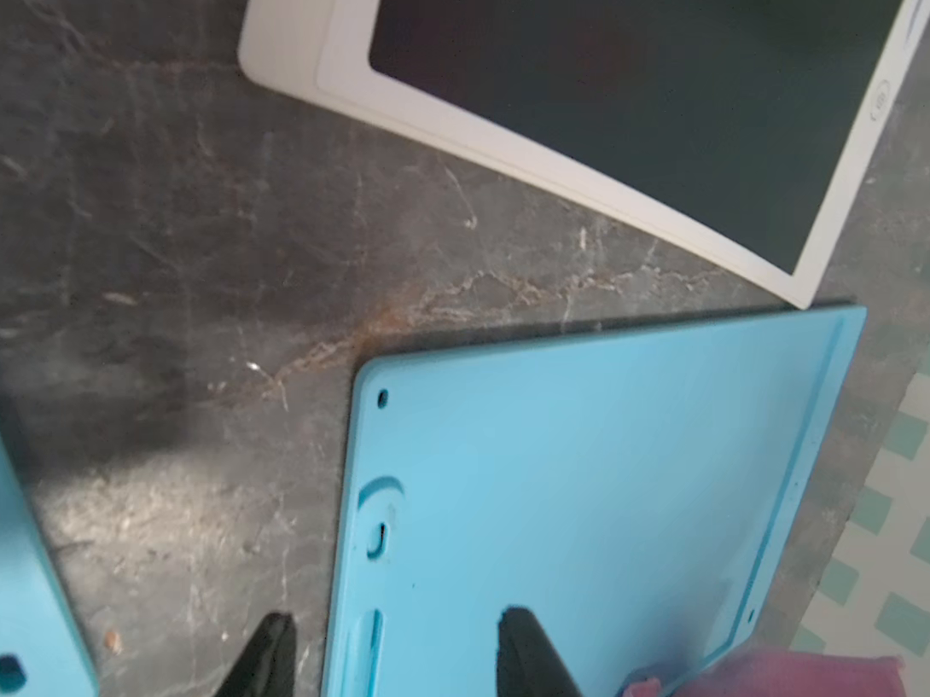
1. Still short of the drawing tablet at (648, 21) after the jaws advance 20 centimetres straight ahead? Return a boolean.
false
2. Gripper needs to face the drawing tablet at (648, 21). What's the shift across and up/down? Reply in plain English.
The end effector points straight at the drawing tablet at (648, 21) after shifting 6.3 centimetres to the right and 8.7 centimetres up.
